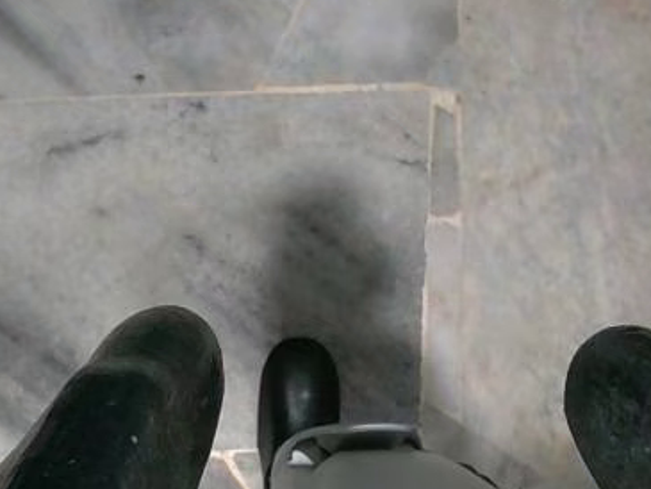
(1) For the spot at pixel x=136, y=357 and the spot at pixel x=402, y=348, whose distance to the camera is larger?
Solution: The spot at pixel x=402, y=348.
(2) Can you tell how far the spot at pixel x=618, y=254 is from the camera?
Solution: About 663 millimetres.
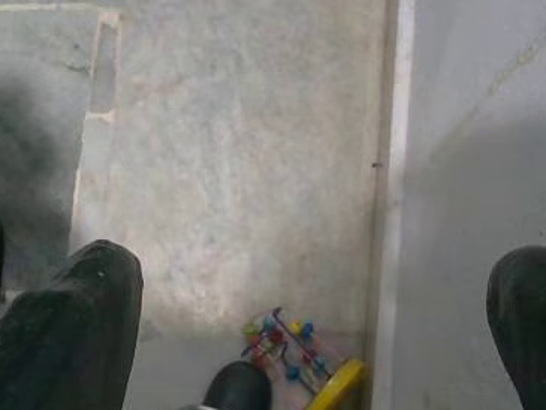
(3) For the spot at pixel x=430, y=162 and the spot at pixel x=108, y=177, whose distance to the camera is larger?
Solution: The spot at pixel x=108, y=177.
(4) Can you tell how far the spot at pixel x=27, y=102 is from the camera?
Solution: About 679 millimetres.
